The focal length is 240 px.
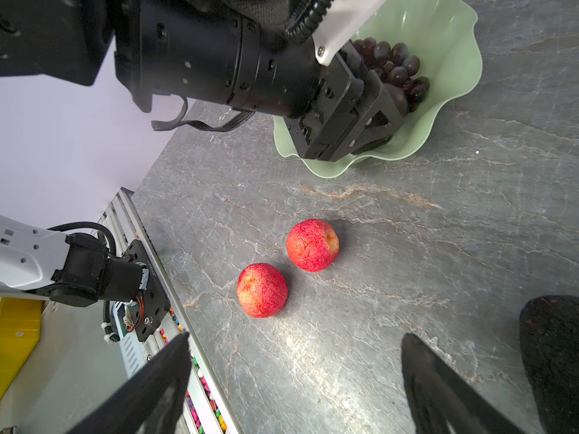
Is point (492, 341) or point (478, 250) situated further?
point (478, 250)

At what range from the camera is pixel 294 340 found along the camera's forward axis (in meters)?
0.271

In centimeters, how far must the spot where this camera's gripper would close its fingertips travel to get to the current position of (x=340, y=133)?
13.6

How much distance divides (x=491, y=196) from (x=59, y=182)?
834mm

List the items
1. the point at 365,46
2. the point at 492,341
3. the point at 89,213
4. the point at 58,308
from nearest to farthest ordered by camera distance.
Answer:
the point at 492,341, the point at 365,46, the point at 58,308, the point at 89,213

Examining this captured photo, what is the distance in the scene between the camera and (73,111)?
1.753 feet

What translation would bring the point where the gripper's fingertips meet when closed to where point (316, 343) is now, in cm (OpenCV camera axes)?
(2.8, 7.6, 16.2)

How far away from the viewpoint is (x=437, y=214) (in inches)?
9.24

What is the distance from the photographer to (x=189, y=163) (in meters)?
0.522

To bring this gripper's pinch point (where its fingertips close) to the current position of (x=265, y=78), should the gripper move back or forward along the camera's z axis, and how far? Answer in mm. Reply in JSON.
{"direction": "forward", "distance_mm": 53}

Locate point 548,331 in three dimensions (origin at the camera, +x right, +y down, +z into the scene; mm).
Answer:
(155, 64, 144)

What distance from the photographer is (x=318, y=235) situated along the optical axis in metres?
0.242

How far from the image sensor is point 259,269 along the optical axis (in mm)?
273

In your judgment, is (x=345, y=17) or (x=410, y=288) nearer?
(x=345, y=17)

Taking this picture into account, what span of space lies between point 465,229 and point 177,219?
453 millimetres

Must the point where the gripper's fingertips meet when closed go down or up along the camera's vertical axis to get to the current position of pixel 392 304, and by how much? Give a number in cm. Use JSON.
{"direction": "down", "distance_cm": 3.0}

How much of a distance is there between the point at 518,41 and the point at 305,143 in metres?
0.267

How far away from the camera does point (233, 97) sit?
15.0 centimetres

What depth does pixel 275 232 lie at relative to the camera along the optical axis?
1.097 ft

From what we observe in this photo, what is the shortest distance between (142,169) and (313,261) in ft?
2.038

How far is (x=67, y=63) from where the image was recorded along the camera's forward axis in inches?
4.37

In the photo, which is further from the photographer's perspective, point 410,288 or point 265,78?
point 410,288

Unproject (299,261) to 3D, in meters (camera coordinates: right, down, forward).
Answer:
(0.011, 0.042, 0.251)

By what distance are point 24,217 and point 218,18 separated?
0.773 m

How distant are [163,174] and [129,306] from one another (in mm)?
274

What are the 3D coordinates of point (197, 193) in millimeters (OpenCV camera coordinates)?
(-177, -43, 468)

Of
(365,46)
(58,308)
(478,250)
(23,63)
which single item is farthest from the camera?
(58,308)
